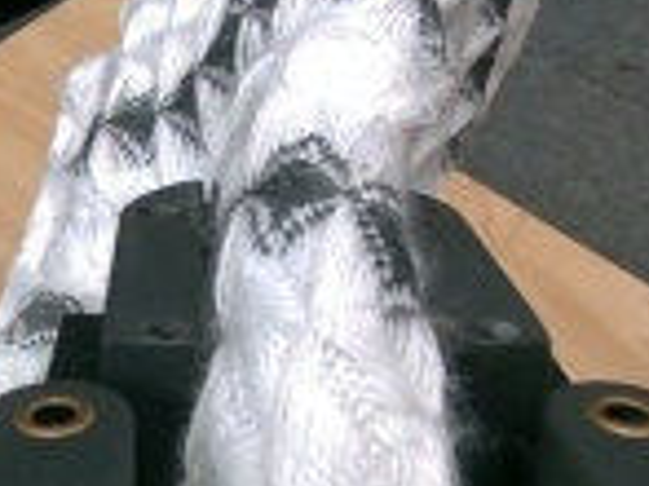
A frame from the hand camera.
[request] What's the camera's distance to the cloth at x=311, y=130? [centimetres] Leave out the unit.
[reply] 8.6
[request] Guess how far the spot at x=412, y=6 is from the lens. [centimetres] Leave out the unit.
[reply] 9.4
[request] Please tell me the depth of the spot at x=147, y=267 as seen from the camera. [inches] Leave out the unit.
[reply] 3.4
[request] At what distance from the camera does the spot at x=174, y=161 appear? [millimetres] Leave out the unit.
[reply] 103
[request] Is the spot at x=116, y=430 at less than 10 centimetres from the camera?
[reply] yes
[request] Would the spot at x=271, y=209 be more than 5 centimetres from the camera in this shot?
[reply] yes
